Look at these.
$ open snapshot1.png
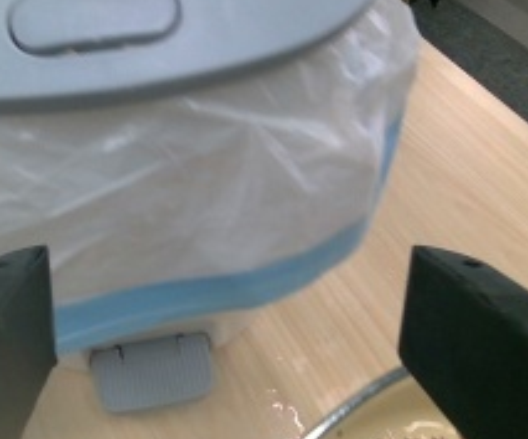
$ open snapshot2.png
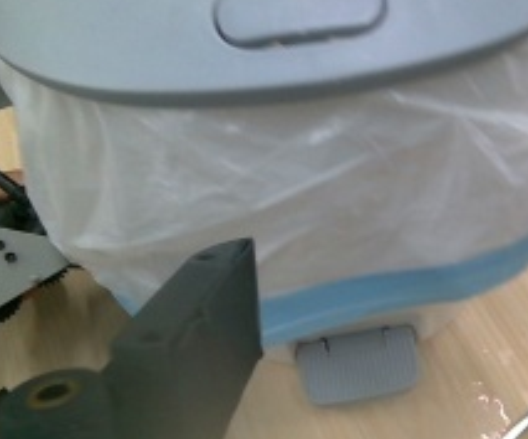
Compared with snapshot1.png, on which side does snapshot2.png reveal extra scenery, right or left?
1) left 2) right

1) left

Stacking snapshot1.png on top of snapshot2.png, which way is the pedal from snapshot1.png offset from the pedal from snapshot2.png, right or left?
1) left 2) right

1) left

